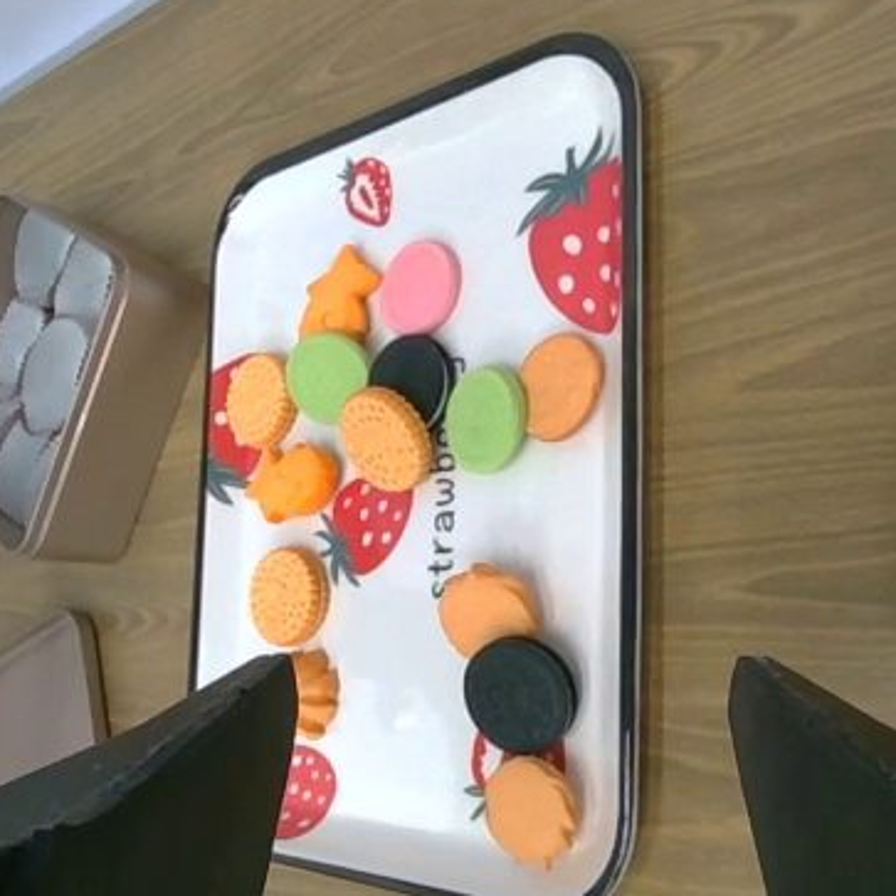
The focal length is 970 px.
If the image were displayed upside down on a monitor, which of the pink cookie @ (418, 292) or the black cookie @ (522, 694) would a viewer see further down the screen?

the pink cookie

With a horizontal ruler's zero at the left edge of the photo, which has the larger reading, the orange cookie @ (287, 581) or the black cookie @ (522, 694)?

the black cookie

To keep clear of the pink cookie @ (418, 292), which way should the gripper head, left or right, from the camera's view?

right

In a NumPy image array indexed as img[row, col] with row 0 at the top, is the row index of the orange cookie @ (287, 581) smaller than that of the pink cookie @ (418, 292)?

no

